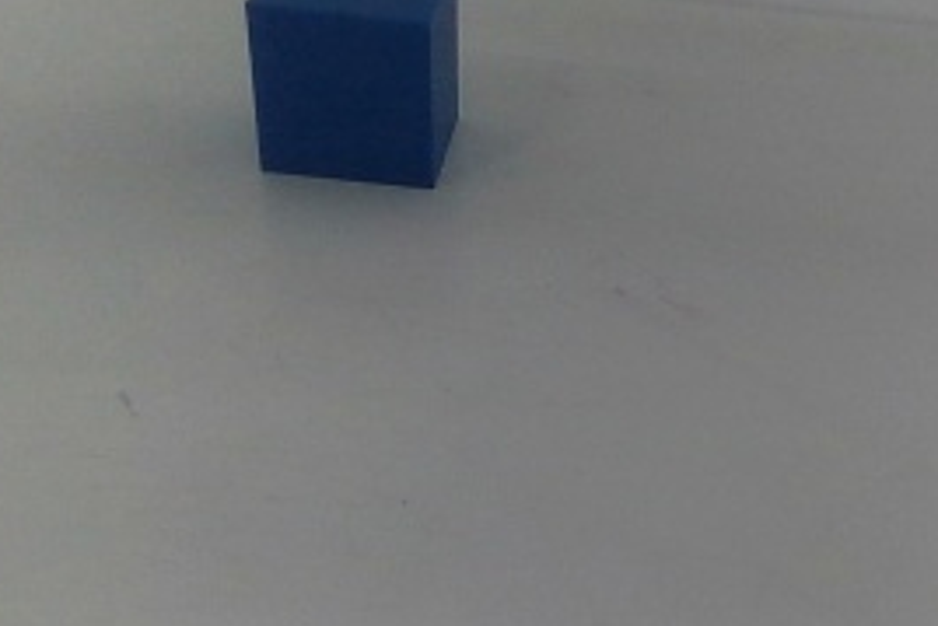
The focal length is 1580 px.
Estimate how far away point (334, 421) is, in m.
0.381
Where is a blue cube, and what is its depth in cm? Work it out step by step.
Pixel: (348, 64)
Edges: (250, 64), (456, 64)
Span in the image = 456 - 250 = 206 px
True span ≈ 6.0 cm
Depth = focal length · true span / span in the image = 1580 · 6.0 / 206 = 46.0 cm
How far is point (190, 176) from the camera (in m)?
0.468
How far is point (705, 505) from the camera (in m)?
0.370
